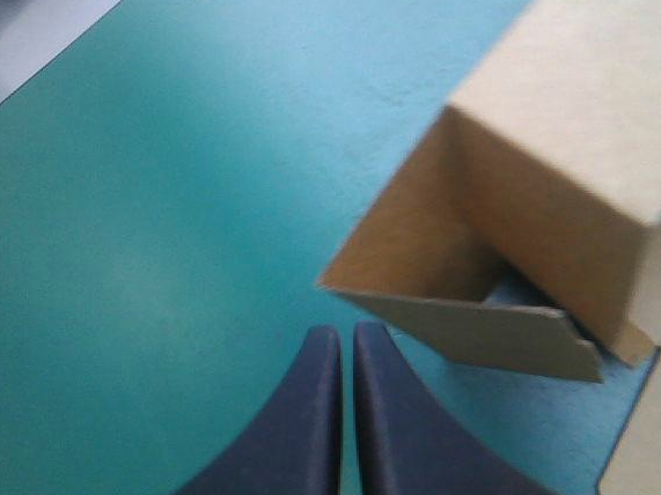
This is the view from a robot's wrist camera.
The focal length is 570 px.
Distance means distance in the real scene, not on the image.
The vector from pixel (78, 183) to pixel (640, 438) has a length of 47 cm.
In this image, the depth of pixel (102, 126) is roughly 51 cm.
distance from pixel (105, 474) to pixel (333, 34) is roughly 38 cm
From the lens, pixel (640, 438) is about 35 cm away.
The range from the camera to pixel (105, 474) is 44 cm.
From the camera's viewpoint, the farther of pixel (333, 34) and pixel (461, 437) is pixel (333, 34).
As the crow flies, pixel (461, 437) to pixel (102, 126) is 50 cm.
